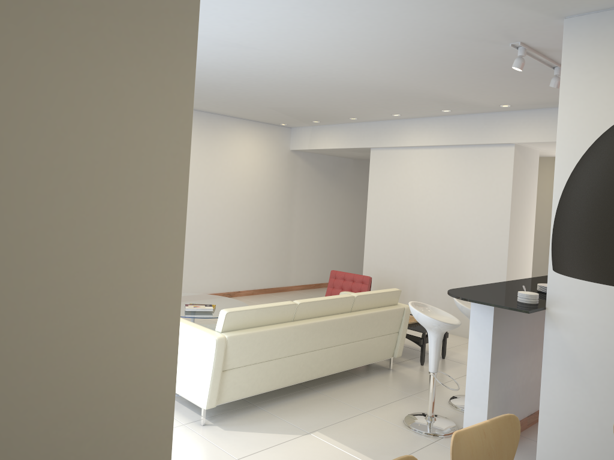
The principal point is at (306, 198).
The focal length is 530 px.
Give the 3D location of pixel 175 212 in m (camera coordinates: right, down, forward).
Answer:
(-0.50, 0.05, 2.04)

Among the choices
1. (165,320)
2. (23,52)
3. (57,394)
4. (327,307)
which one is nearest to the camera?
(23,52)

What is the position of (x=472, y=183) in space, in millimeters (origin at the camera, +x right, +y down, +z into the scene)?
(2371, -216, 7592)

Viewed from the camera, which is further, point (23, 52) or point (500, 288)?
point (500, 288)

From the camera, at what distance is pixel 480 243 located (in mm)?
7469

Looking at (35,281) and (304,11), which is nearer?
(35,281)

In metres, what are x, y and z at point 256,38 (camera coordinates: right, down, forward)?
(-0.43, -1.38, 4.57)

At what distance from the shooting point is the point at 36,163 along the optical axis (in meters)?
1.69

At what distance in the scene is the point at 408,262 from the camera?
8.31 m

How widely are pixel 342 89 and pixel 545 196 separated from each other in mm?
5780

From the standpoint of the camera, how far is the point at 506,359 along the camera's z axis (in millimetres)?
4231

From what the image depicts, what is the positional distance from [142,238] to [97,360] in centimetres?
45

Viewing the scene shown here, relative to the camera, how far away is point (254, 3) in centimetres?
373

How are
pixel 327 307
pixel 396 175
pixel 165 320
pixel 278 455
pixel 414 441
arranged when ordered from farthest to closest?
1. pixel 396 175
2. pixel 327 307
3. pixel 414 441
4. pixel 278 455
5. pixel 165 320

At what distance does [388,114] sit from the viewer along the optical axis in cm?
806

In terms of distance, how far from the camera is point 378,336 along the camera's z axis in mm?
5557

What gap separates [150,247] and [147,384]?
20.3 inches

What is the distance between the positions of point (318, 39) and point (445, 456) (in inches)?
135

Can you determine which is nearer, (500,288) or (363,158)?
(500,288)

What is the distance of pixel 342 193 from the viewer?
11381mm

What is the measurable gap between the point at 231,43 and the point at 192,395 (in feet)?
9.91

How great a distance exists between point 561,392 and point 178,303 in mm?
2771

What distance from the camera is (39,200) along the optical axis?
1.70 m
